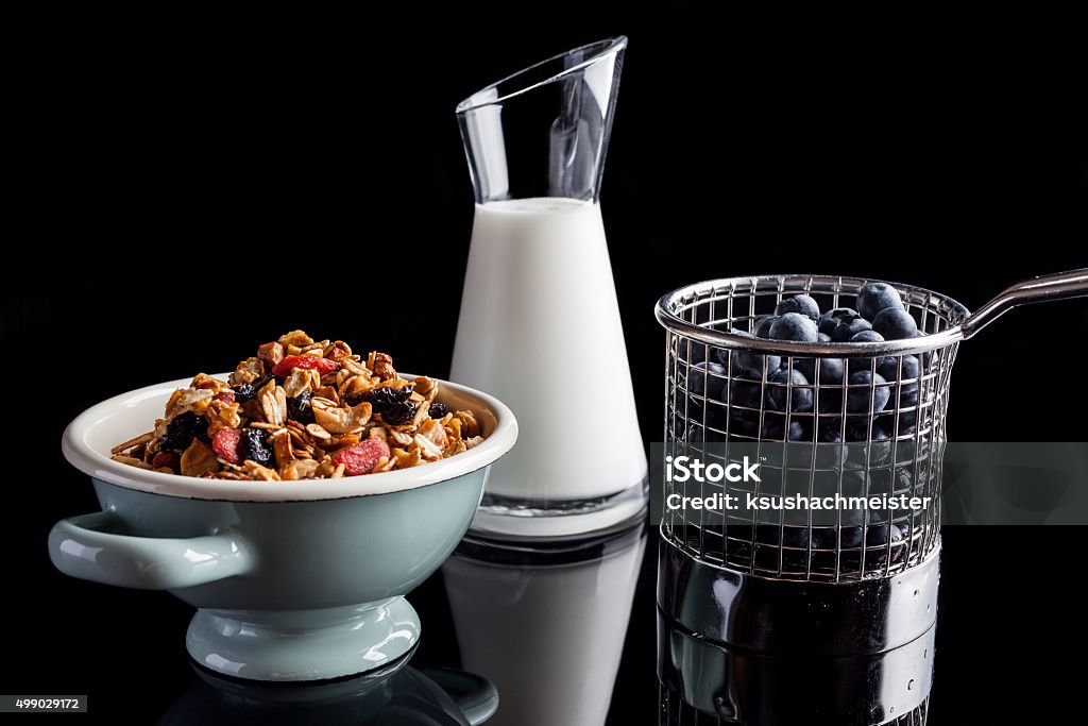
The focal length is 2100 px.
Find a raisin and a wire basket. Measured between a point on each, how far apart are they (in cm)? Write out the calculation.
Raisin: at (379, 398), depth ≈ 64.5 cm
Wire basket: at (808, 425), depth ≈ 64.8 cm
Offset across the image ≈ 13.2 cm
Depth offset = 64.8 − 64.5 = 0.3 cm
Straight-line distance = √(offset across the image² + depth offset²) = √(13.2² + 0.3²) = 13.2 cm
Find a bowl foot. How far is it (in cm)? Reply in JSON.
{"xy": [304, 641], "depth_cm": 63.1}
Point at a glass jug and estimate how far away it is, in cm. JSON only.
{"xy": [547, 299], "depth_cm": 72.1}
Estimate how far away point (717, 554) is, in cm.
67.0
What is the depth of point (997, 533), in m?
0.77
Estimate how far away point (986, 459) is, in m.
0.82
